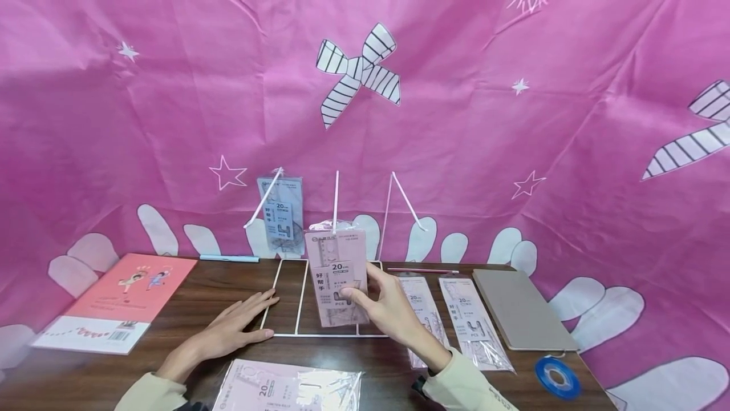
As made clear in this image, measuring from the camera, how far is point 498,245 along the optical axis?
68.8cm

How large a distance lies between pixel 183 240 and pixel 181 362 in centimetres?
33.1

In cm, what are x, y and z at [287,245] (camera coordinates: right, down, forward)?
(-16.5, 10.1, 60.4)

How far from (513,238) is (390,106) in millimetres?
487

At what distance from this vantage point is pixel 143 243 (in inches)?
24.00

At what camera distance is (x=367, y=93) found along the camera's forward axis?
43.4cm

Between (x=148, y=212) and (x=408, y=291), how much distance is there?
0.606 metres

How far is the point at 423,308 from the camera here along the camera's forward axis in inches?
22.37

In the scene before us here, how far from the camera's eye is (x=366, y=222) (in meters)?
0.622

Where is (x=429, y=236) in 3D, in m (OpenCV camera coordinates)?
(0.176, 0.085, 0.655)

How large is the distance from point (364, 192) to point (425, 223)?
0.172 m

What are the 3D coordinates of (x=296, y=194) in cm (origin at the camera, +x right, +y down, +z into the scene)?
(-12.5, -2.4, 51.9)

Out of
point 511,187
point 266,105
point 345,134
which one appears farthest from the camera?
point 511,187

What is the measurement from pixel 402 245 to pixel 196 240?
0.496 m

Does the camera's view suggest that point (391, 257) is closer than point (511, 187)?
No

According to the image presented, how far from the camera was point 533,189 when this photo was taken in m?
0.577

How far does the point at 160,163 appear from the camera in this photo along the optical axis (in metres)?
0.488

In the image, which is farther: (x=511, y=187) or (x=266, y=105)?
(x=511, y=187)

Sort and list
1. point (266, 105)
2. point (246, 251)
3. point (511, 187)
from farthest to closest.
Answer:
point (246, 251), point (511, 187), point (266, 105)

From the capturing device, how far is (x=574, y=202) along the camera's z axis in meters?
0.509

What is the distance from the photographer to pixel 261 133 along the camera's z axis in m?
0.441

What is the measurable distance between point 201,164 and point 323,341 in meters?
0.434
